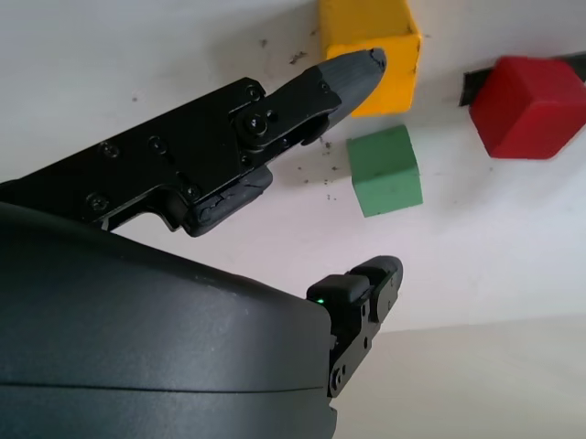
> How far back from the lens is the spot at (433,111)? Don't use digits.
Two hundred sixty-two millimetres.
> depth of the spot at (558,219) relative to the spot at (184,59), how much more
Don't use digits.
One hundred fifty-nine millimetres.
> distance from camera to the spot at (303,259)? Don't use digits.
Four hundred forty-one millimetres.
> I want to know how far the spot at (120,92) is from the spot at (184,59). Don't use digits.
Fifty-five millimetres.
